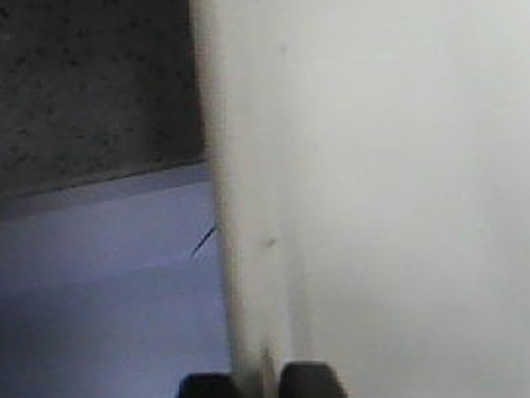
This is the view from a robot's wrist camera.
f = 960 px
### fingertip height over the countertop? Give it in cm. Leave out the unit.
12.3

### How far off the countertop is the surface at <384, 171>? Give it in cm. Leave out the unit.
9.0

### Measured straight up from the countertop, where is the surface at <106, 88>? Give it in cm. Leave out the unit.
0.0

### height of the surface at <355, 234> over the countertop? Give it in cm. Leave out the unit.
9.1

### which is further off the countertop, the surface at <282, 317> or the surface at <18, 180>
surface at <282, 317>

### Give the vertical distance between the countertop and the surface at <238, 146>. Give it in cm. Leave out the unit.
9.2

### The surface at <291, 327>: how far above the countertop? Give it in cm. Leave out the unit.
9.7

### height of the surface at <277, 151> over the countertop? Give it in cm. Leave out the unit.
9.1

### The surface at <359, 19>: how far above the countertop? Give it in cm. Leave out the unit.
8.9

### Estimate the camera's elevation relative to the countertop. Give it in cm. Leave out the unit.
24.5

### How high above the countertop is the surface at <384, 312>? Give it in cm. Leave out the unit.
9.2

